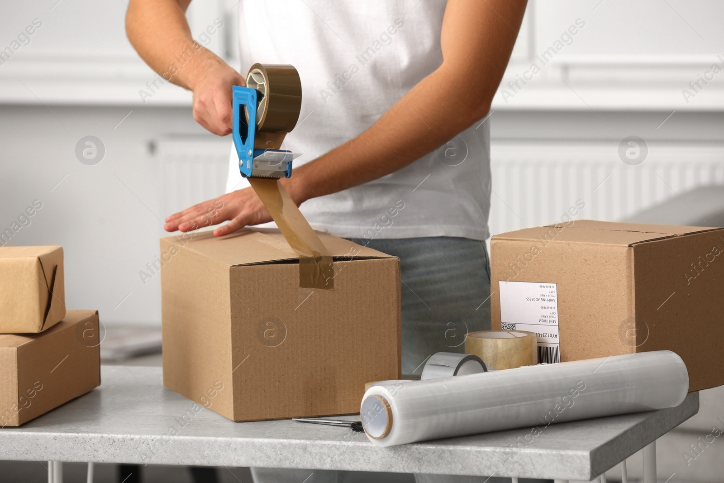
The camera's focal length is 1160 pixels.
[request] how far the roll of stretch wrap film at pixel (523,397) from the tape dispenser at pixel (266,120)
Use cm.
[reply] 53
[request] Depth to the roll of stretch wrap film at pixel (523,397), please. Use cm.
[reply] 156
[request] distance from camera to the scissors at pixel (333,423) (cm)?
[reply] 164
